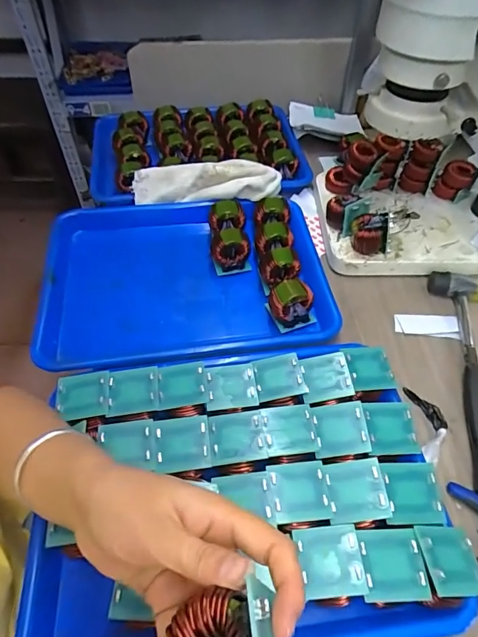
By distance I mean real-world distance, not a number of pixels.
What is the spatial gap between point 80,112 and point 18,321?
1245 millimetres

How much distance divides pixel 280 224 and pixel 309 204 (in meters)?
0.12

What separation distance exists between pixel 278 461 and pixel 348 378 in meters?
0.10

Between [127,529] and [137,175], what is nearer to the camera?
[127,529]

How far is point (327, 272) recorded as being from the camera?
555mm

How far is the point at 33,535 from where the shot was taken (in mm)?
304

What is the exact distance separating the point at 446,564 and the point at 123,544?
9.32 inches

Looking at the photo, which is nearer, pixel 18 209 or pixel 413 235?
pixel 413 235

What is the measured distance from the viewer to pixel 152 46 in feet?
2.35

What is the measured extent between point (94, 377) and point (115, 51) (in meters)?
1.66

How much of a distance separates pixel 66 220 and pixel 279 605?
53.3 centimetres

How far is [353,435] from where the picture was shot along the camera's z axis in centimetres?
35.8

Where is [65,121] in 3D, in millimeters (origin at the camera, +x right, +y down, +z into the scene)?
(-625, -712, 1507)

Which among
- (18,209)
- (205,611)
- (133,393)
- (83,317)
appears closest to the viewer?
(205,611)

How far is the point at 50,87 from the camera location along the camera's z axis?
1431mm

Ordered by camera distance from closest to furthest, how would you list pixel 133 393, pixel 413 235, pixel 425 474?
1. pixel 425 474
2. pixel 133 393
3. pixel 413 235

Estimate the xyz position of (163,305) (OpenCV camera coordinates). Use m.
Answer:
(-0.094, -0.016, 0.521)

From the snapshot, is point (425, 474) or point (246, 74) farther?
point (246, 74)

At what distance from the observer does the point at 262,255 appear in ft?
1.71

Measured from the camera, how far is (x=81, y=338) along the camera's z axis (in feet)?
1.57

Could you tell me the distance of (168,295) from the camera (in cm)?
53.4

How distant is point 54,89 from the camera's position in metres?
1.43

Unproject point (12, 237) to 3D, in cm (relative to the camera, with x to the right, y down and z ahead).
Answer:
(-107.7, -38.5, 199.0)
